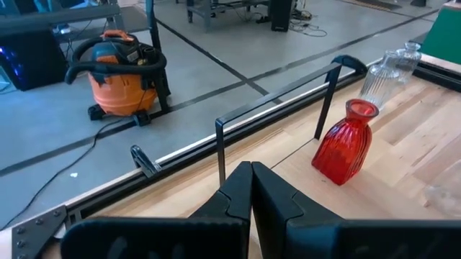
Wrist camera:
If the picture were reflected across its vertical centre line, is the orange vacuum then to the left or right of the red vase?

right

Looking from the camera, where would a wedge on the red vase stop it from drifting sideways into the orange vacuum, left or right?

left

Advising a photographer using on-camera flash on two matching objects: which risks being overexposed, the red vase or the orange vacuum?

the red vase

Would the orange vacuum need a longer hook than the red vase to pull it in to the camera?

yes

